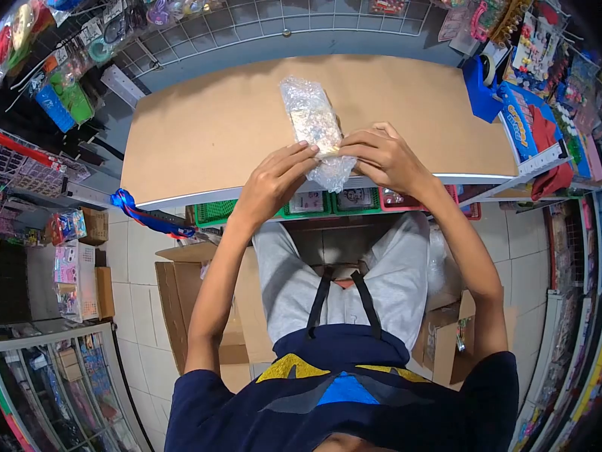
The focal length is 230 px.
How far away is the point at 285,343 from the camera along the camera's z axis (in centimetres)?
47.8

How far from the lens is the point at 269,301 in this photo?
548mm

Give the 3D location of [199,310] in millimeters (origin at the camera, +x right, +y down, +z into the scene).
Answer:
(-166, 139, 338)

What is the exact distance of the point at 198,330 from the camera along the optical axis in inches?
12.68

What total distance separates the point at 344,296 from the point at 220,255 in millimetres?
327

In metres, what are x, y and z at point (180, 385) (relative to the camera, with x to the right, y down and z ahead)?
(-0.162, 0.220, 0.230)

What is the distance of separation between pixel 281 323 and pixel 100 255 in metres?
1.439

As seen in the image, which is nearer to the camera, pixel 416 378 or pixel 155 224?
pixel 416 378

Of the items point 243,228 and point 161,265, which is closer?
point 243,228

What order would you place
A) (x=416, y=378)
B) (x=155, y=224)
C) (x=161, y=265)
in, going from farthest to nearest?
1. (x=161, y=265)
2. (x=155, y=224)
3. (x=416, y=378)

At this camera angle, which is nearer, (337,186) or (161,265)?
(337,186)

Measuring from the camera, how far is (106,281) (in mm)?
1059

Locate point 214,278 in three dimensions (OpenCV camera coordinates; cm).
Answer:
(-13.7, 8.3, 34.4)

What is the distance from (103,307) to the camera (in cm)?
98.4

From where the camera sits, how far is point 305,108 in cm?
34.8

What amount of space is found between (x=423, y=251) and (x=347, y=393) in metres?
0.475

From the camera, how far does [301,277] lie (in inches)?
22.44

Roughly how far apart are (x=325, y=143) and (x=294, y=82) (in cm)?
16.1

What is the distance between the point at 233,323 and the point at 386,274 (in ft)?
2.784

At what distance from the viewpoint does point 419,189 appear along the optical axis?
315mm

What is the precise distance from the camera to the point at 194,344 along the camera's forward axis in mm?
311

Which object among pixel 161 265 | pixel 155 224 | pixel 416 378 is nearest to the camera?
pixel 416 378

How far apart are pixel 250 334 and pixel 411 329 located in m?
0.563
